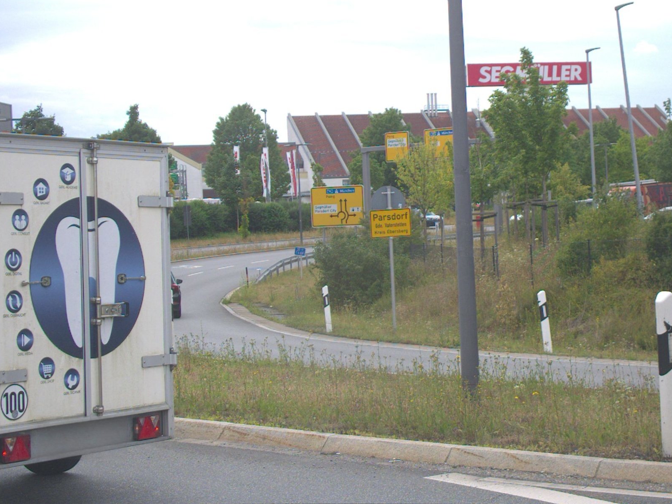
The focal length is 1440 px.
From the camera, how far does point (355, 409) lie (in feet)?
37.5

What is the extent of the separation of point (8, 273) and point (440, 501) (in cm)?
273

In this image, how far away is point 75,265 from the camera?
25.0 feet

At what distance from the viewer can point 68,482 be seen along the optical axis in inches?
314

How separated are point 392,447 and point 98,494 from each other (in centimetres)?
208

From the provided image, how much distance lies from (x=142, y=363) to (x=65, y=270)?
0.72 m

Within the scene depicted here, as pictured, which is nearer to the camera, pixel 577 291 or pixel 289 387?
pixel 289 387

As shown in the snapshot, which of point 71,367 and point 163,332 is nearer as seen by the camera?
point 71,367

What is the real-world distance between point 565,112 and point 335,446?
34.8 metres

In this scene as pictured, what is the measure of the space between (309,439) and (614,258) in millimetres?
22103

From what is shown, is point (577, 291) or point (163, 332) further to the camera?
point (577, 291)

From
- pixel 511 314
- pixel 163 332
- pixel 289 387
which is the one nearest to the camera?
pixel 163 332

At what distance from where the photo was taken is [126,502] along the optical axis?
8398mm

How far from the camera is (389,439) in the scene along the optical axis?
1022 cm

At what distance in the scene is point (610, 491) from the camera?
8.42 meters

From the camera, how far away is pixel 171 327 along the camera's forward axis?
8180 millimetres

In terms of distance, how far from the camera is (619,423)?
10.6 m

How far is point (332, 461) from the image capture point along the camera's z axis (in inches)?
385

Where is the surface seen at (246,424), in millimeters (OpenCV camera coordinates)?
(-701, 1348, 11342)

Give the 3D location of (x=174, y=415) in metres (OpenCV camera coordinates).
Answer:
(-0.92, 0.92, 8.18)

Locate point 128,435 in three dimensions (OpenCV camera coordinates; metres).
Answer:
(-1.13, 1.00, 7.89)

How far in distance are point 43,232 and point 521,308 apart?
23.2 meters

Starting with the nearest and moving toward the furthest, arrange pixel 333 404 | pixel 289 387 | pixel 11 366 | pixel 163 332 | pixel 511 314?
pixel 11 366 < pixel 163 332 < pixel 333 404 < pixel 289 387 < pixel 511 314
